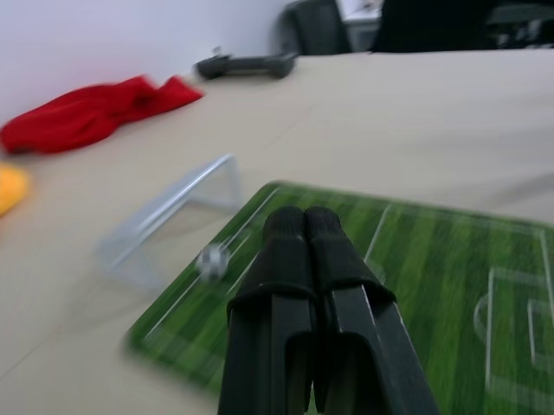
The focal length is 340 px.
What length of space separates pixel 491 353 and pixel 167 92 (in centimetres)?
63.3

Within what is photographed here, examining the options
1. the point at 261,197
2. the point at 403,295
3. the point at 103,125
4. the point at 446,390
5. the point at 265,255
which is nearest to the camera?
the point at 265,255

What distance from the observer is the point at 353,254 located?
0.242 ft

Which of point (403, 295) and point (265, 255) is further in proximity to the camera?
point (403, 295)

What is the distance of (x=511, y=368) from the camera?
16.9 cm

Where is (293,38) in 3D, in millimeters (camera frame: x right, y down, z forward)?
(47, -482, 956)

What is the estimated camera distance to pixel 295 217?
9.1 centimetres

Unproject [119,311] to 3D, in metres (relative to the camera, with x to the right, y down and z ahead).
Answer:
(-0.112, 0.074, 0.242)

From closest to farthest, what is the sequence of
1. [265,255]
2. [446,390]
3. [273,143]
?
[265,255], [446,390], [273,143]

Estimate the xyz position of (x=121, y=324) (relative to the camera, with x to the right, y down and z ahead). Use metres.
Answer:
(-0.107, 0.080, 0.232)

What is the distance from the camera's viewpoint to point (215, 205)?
1.120 feet

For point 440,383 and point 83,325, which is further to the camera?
point 83,325

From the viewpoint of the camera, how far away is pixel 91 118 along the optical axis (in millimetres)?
551

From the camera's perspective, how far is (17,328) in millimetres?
245

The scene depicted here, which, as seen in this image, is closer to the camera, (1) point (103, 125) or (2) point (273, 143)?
(2) point (273, 143)

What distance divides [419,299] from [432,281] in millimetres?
19

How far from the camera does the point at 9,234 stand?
35.7 centimetres

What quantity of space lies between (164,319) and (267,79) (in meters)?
0.646

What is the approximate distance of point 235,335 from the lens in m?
0.061

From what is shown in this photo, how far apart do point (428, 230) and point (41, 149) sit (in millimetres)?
563

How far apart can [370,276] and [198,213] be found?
28.0 centimetres

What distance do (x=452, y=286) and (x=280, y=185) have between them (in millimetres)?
192

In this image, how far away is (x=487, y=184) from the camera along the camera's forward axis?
0.303 meters
